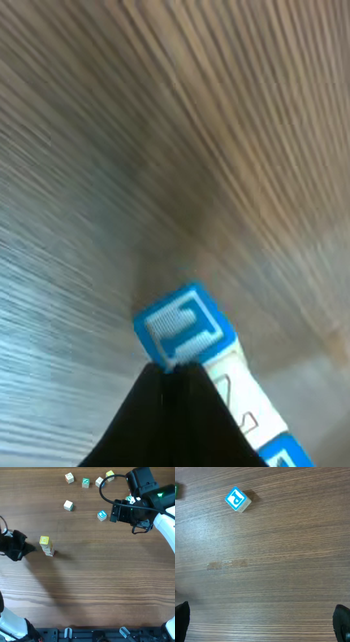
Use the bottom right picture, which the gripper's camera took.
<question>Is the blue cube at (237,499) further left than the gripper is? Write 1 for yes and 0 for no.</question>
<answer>1</answer>
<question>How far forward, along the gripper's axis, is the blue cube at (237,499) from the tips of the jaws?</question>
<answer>About 20.7 cm.</answer>
